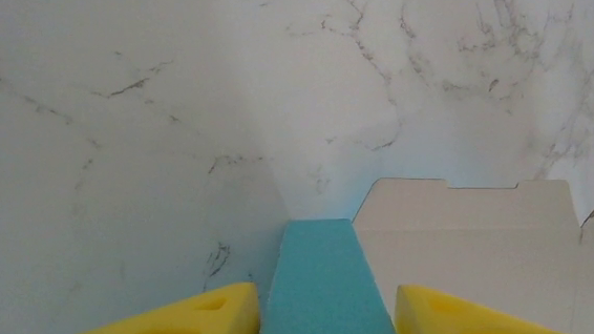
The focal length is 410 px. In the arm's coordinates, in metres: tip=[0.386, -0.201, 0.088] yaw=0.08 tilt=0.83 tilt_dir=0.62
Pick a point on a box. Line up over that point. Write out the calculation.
Box: at (467, 243)
Spot straight below the gripper: (328, 305)
Offset right in the image ≈ 0.119 m
Offset up in the image ≈ -0.015 m, after correcting for the viewing angle (in raw pixels, the point is above the landing spot)
Image right, in the arm's axes = (cos(yaw), sin(yaw)) = (cos(0.08), sin(0.08)) = (0.997, 0.080)
Image up, in the arm's axes = (-sin(yaw), cos(yaw)) = (-0.080, 0.997)
Move = offset right × image right + offset up × image up = 0.119 × (0.997, 0.080) + (-0.015) × (-0.080, 0.997) = (0.120, -0.005) m
New position = tip + move = (0.386, -0.201) + (0.120, -0.005) = (0.506, -0.206) m
Distance to move = √(0.120² + (-0.005)²) = 0.120 m
Lined up before the move (within 0.02 m)? 0.120 ≥ 0.02, so no
